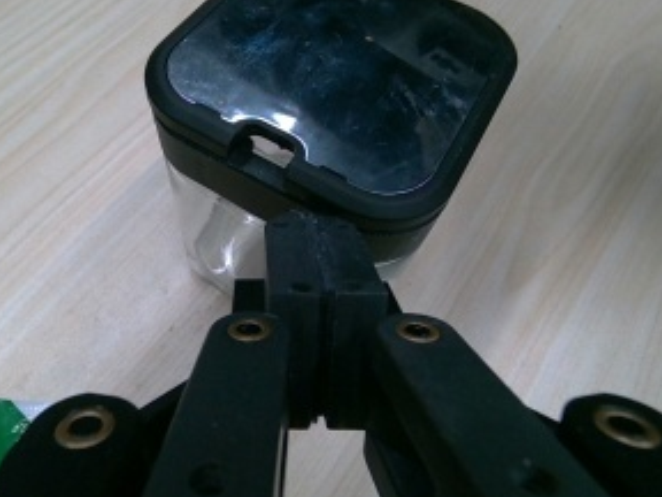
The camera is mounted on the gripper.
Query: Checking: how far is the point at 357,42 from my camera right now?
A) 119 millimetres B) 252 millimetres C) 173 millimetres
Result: A
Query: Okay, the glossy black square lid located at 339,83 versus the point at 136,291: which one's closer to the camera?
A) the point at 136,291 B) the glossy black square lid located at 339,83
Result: B
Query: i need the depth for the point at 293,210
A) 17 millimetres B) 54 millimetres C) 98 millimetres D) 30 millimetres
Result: C
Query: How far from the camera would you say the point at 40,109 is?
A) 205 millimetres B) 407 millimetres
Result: A
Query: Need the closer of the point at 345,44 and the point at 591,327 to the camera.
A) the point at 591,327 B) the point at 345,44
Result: B
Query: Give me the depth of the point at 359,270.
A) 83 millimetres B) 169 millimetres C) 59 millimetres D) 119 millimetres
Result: A
